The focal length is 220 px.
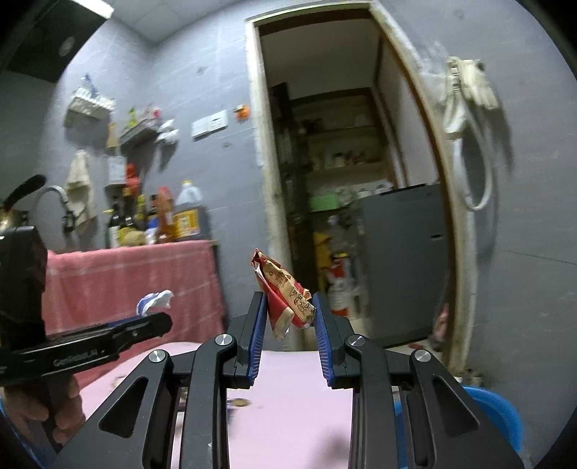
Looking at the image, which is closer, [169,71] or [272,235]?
[272,235]

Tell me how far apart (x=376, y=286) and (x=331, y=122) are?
5.440 feet

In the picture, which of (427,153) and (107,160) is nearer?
(107,160)

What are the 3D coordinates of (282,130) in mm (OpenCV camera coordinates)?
(-26, -874, 1605)

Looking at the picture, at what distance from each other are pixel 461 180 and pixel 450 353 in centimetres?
71.8

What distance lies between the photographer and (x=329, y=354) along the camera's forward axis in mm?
73

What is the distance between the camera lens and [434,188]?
38.11 inches

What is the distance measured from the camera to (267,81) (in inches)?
33.54

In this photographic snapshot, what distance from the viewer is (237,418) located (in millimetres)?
207

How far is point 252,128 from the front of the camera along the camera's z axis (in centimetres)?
78.5

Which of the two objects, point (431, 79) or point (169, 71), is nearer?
point (431, 79)

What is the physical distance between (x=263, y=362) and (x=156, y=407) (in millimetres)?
356

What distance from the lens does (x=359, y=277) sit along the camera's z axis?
1.416 metres

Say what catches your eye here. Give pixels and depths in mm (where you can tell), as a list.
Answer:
- round blue plastic bin [498,408]
- yellow label [189,213]: 765 mm
- open doorway [325,144]: 1972 mm
- dark gray fridge [404,260]: 1009 mm
- pink checked cloth [137,285]: 431 mm

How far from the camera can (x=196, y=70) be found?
83.8 centimetres

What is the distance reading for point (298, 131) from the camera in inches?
77.92

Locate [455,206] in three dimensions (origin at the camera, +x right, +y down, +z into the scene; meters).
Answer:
(0.626, -0.127, 0.637)

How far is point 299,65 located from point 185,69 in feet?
3.375
